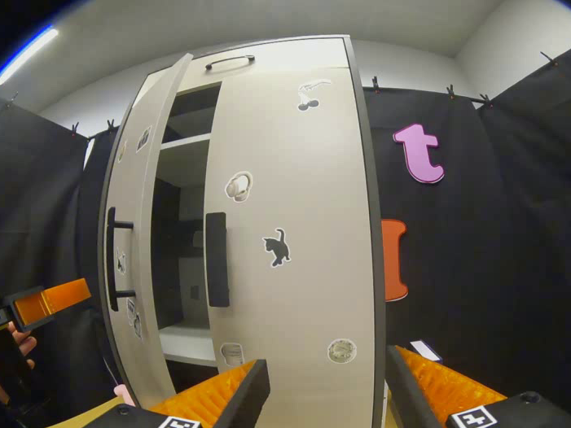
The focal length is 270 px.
range to the spot at column 199, row 216: 80.7 cm.
the spot at column 185, row 201 depth from viewpoint: 82.5 cm.
lens-to-spot at column 486, row 173 distance: 75.0 cm.
camera-to-spot at column 426, row 135 distance: 83.0 cm.
point-to-point distance the spot at column 486, row 173–the spot at column 185, row 201: 107.6 cm.
the spot at column 316, row 220 z-depth: 35.5 cm.
